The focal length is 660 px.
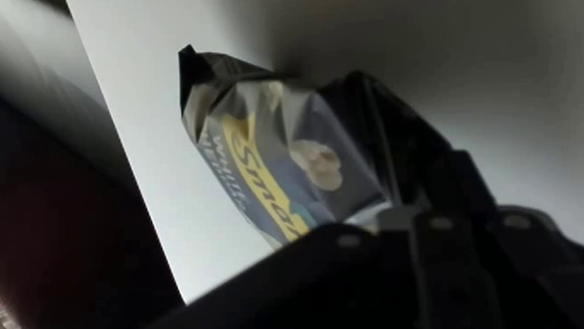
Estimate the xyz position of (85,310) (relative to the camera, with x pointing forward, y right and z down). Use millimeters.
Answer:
(1302, -395, 277)

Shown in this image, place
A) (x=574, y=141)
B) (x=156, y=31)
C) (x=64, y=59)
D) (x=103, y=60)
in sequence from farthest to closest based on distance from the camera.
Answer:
(x=64, y=59), (x=103, y=60), (x=156, y=31), (x=574, y=141)

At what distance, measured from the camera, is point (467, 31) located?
20.0 cm

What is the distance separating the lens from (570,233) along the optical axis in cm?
21.5

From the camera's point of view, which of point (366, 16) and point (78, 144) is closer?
point (366, 16)

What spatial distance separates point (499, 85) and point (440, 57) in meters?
0.022

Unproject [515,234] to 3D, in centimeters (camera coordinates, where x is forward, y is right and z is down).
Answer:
(12.2, 4.1, 1.3)

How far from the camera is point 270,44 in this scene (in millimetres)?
283

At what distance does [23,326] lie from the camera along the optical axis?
1.338 meters

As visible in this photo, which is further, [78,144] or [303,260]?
[78,144]

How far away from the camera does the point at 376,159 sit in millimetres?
168

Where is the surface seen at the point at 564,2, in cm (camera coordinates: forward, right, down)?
(17.0, 7.2, -4.3)

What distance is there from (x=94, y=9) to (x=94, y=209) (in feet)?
3.674

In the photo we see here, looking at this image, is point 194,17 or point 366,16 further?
point 194,17

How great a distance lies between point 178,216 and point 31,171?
3.953 ft

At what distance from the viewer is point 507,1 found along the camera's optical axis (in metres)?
0.183

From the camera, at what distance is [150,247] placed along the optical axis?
1.361m

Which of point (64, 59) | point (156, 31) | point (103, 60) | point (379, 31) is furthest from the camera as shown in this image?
point (64, 59)

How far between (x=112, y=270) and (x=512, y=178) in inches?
48.04

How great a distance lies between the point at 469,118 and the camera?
0.221 metres

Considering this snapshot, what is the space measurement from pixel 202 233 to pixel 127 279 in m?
0.896

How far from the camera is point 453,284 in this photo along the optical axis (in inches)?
3.95

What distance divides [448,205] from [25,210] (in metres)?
1.513
